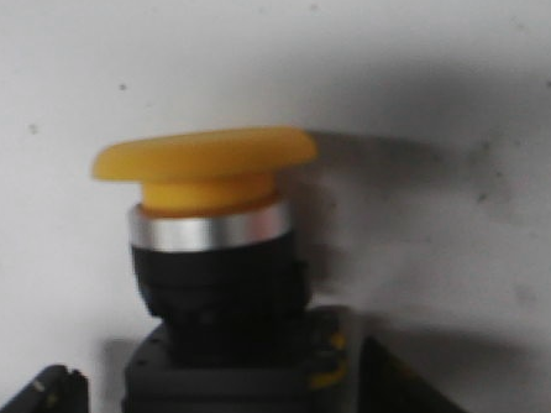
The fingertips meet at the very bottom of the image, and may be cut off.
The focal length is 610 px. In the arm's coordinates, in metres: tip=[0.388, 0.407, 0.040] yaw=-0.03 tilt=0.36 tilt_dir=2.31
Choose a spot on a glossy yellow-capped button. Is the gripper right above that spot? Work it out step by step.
Glossy yellow-capped button: at (219, 329)
Spot straight below the gripper: (224, 406)
Error right in the picture ≈ 0.003 m
Error up in the picture ≈ 0.019 m
Picture right, in the arm's axes = (cos(yaw), sin(yaw)) = (cos(-0.03), sin(-0.03)) = (1.000, -0.030)
Picture up, in the arm's axes = (-sin(yaw), cos(yaw)) = (0.030, 1.000)
Move = error right * picture right + error up * picture up = 0.003 * (1.000, -0.030) + 0.019 * (0.030, 1.000) = (0.004, 0.019) m
New position = tip + move = (0.388, 0.407) + (0.004, 0.019) = (0.392, 0.426) m
Length of the move = sqrt(0.004^2 + 0.019^2) = 0.019 m
Lined up (within 0.02 m)? 0.019 < 0.02, so yes
